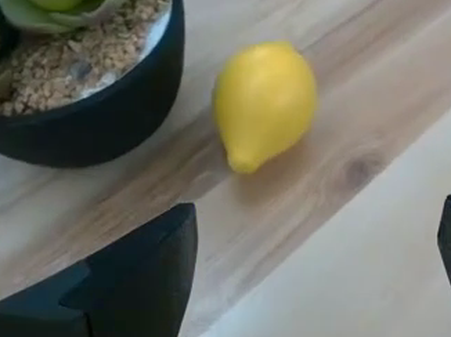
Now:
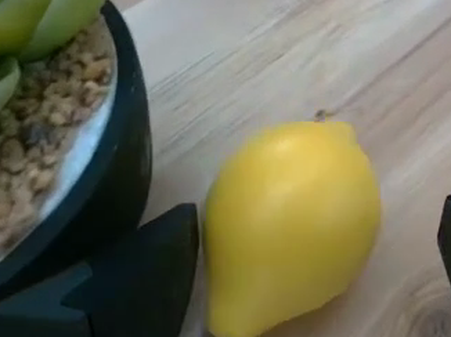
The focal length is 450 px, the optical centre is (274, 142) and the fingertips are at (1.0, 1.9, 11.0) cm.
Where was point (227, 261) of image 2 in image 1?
[231, 109]
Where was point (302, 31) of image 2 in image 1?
[280, 2]
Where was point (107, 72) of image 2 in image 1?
out of view
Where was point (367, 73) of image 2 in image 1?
[323, 29]
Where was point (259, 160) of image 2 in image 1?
[250, 61]
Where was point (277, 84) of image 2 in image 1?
[262, 35]
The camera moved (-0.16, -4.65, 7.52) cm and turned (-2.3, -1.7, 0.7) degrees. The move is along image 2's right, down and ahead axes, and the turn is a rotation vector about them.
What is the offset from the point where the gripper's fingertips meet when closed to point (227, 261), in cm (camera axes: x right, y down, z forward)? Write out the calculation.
Match in image 1: (231, 109)
Lens distortion: small
Without the rotation = (231, 109) rotated by (2.3, 1.7, -0.7) degrees = (244, 91)
Shift in y = 91 - 261 = -170 px
Pixels from centre = 91 - 142 = -51 px
Depth = (focal length × move down - pixels from centre × move ahead) / shift = (450 × (-4.65) - (-51) × 7.52) / (-170) = (-2092.5 - (-383.52)) / (-170) = -1708.98 / (-170) = 10.1 cm
Right of the camera = (x - centre x) × depth / focal length = (227 - 274) × 10.1 / 450 = -1.1 cm
Down from the camera = (y - centre y) × depth / focal length = (261 - 142) × 10.1 / 450 = 2.7 cm
Offset = (right, down, depth) - fingertips = (-1.1, 2.7, 10.1) - (1.0, 1.9, 11.0) = (-2.1, 0.8, -0.9) cm
Between the fingers? maybe
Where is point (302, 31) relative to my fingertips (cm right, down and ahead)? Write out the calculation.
Match in image 1: (280, 2)
Lens distortion: small
Without the rotation = (280, 2) rotated by (2.3, 1.7, -0.7) degrees = (292, -18)
Shift in y = -18 - 31 = -49 px
Pixels from centre = -18 - 142 = -160 px
Depth = (focal length × move down - pixels from centre × move ahead) / shift = (450 × (-4.65) - (-160) × 7.52) / (-49) = (-2092.5 - (-1203.2)) / (-49) = -889.3 / (-49) = 18.1 cm
Right of the camera = (x - centre x) × depth / focal length = (302 - 274) × 18.1 / 450 = 1.1 cm
Down from the camera = (y - centre y) × depth / focal length = (31 - 142) × 18.1 / 450 = -4.5 cm
Offset = (right, down, depth) - fingertips = (1.1, -4.5, 18.1) - (1.0, 1.9, 11.0) = (0.1, -6.4, 7.1) cm
Between the fingers? no
